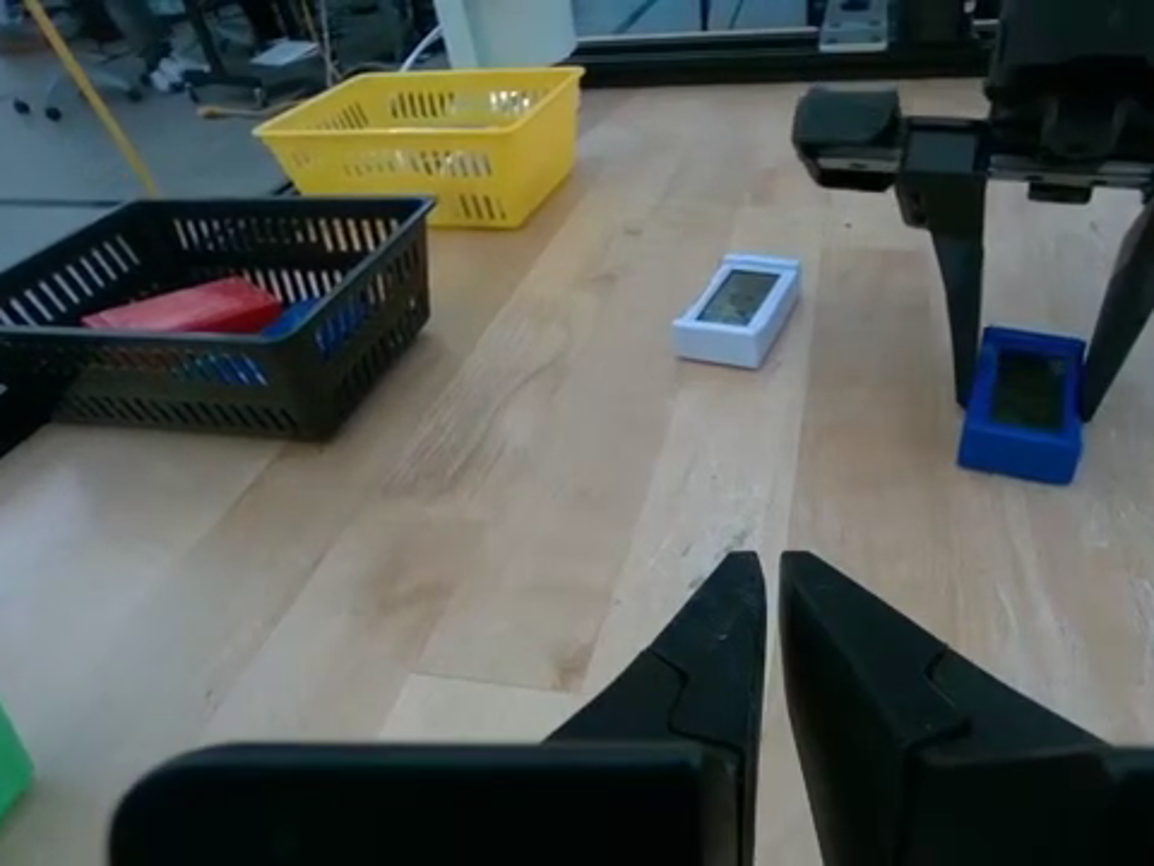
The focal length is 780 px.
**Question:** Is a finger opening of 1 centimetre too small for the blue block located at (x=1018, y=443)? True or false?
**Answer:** true

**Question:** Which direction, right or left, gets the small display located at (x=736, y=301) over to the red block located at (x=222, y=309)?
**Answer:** left

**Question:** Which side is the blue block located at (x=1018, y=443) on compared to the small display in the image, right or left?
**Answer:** right

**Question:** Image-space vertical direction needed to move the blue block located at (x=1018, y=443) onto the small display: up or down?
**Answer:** up

